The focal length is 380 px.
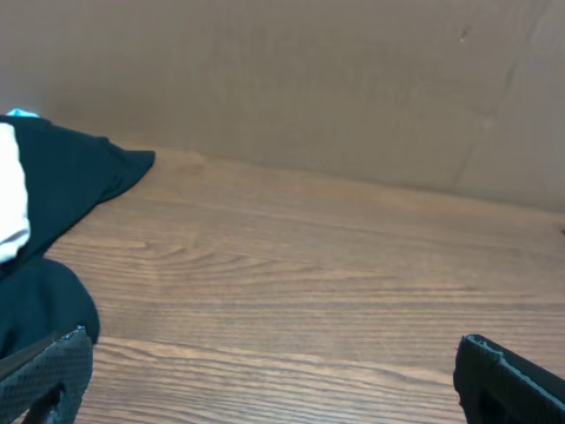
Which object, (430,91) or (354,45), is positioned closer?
(354,45)

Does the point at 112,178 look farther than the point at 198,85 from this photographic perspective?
No

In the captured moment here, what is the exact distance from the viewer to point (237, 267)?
382 mm

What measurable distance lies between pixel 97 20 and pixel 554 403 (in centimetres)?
56.8

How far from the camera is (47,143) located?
1.467ft

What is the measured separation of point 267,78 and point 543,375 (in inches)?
20.30

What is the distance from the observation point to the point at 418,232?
0.522 meters

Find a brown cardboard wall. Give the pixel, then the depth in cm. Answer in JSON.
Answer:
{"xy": [311, 83], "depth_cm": 54.2}

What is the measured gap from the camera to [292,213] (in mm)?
497

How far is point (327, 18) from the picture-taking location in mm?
494

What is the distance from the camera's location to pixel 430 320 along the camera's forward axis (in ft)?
1.219

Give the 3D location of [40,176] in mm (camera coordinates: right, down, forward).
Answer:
(-258, -38, 401)

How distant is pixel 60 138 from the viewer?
1.523 ft

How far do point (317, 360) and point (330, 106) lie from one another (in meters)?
0.380

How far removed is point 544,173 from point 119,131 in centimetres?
70.7

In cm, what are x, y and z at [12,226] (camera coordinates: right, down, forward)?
(-22.3, 1.2, 31.0)

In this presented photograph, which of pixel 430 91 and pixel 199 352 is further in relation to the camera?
pixel 430 91

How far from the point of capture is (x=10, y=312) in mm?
267
